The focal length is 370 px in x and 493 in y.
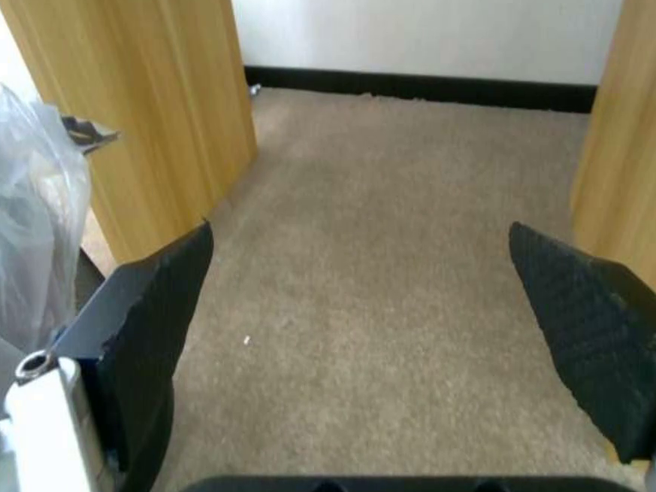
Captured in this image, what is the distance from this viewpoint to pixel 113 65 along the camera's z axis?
0.515 meters

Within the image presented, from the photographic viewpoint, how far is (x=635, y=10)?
1.510 ft

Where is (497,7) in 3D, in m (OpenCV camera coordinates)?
(0.366, -0.387, 0.774)

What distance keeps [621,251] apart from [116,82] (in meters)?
0.672

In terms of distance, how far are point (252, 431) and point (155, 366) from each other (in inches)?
16.54

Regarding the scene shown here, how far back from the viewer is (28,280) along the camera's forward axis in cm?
22.4

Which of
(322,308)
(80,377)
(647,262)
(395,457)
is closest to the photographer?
(80,377)

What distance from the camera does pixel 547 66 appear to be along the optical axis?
0.786 meters

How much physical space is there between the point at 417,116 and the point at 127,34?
0.653m

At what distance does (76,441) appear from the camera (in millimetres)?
61

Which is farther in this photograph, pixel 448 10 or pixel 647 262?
pixel 448 10

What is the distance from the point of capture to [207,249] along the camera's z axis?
0.401ft

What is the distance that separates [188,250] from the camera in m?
0.109

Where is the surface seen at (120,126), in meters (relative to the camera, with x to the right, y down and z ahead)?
(-0.308, -0.133, 0.542)

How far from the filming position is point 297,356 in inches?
21.10

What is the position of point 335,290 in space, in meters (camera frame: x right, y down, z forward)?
(0.013, 0.055, 0.606)

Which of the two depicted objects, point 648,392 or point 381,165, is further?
point 381,165

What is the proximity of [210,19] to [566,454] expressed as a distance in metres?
0.746

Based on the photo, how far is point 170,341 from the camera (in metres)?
0.096

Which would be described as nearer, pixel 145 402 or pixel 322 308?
pixel 145 402

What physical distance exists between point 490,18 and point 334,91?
0.418 metres

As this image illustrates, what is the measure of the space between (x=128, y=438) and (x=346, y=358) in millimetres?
464

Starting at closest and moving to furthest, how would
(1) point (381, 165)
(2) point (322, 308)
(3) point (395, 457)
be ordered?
(3) point (395, 457) < (2) point (322, 308) < (1) point (381, 165)
